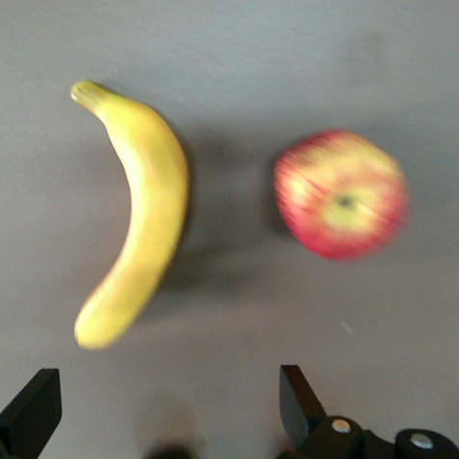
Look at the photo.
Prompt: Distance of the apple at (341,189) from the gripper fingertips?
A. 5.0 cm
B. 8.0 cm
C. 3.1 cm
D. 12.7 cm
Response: D

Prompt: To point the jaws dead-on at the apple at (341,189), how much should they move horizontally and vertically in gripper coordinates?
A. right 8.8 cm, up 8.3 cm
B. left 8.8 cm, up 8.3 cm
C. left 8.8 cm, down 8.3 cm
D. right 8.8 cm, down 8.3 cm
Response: A

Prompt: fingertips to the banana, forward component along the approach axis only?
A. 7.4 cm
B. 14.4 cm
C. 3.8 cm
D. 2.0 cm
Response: A

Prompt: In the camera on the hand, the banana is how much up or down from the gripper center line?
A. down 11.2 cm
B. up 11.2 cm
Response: B

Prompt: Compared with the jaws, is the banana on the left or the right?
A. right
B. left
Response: B

